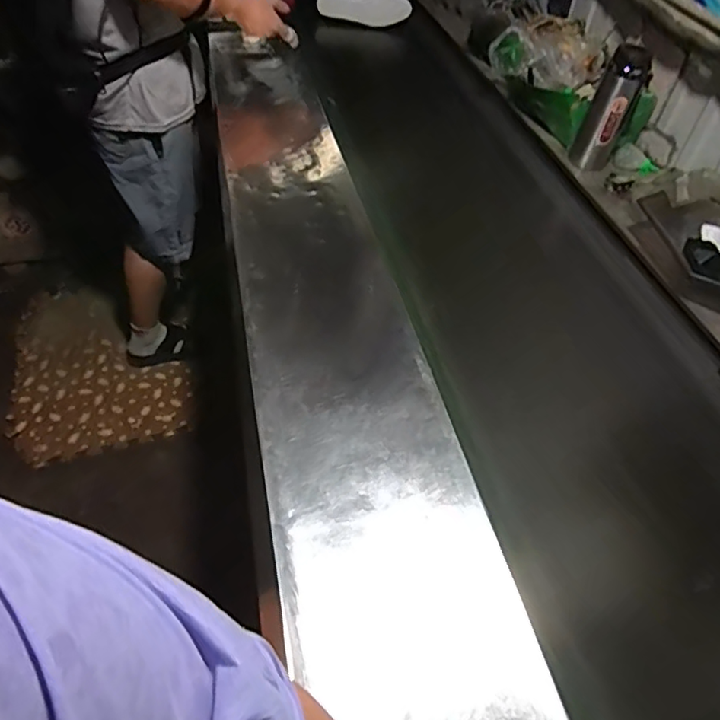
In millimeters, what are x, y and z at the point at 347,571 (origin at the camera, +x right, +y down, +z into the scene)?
(-12, 207, 534)

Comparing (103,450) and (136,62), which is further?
(103,450)

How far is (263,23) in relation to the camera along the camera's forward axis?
1.183 m

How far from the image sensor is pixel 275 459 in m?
0.595

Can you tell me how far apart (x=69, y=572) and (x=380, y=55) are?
5.998 feet

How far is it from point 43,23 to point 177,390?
37.95 inches

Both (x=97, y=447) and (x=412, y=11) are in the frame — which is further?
(x=412, y=11)

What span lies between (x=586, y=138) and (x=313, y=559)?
1.036 meters

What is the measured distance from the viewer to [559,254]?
1.207 m

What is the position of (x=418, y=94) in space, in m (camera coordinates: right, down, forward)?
(0.175, -0.785, 1.619)

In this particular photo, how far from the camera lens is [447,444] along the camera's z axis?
627mm

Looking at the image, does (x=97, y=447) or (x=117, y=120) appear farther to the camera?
(x=97, y=447)

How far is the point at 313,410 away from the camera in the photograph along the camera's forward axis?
2.114 feet

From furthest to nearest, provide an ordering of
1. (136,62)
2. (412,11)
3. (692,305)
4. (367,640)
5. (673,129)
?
(412,11)
(673,129)
(136,62)
(692,305)
(367,640)

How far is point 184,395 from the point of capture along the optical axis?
159.4 cm

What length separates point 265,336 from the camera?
713 millimetres

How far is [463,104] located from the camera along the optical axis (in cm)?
156.3

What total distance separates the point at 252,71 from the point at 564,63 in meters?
0.730

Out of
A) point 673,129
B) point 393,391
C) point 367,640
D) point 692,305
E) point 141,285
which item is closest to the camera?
point 367,640

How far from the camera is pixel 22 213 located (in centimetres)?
178.5

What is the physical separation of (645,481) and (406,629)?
449 millimetres

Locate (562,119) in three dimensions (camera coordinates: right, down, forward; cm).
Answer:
(44.2, -52.7, 119.6)

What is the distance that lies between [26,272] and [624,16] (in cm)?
195.4
